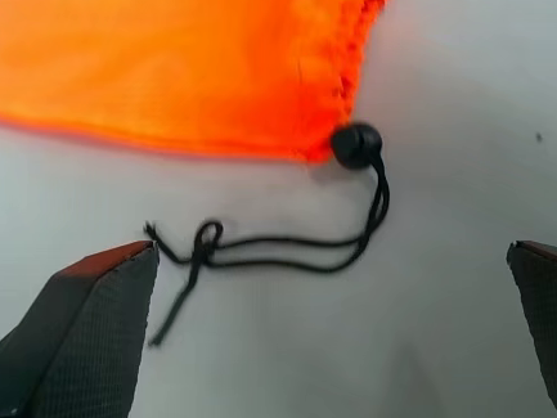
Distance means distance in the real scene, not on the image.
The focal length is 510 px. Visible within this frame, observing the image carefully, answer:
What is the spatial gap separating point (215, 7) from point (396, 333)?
0.155m

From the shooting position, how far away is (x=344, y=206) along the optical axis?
157 mm

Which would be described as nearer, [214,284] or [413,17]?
[214,284]

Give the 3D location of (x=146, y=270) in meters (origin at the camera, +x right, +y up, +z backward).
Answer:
(-0.025, -0.012, -0.096)

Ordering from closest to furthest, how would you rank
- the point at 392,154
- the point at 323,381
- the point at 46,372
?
the point at 46,372
the point at 323,381
the point at 392,154

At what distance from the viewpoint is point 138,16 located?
222mm

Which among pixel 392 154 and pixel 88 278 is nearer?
pixel 88 278

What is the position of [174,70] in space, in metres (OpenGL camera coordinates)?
(-0.040, 0.054, -0.198)

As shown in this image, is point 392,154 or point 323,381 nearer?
point 323,381

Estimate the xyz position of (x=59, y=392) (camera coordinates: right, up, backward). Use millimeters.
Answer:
(-27, -23, -62)

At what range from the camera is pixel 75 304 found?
0.227ft

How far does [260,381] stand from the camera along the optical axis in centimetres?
12.7

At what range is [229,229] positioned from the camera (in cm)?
15.9

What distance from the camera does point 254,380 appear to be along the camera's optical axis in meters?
0.128

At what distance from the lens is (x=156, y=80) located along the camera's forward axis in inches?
7.75

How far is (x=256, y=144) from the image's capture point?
0.171m

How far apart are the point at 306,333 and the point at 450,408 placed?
0.040 meters

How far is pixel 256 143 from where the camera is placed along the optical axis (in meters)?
0.171

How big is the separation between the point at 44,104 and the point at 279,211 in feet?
0.359

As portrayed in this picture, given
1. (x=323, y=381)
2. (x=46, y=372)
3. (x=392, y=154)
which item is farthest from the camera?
(x=392, y=154)

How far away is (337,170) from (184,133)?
2.20 inches

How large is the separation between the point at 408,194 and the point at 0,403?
124 mm
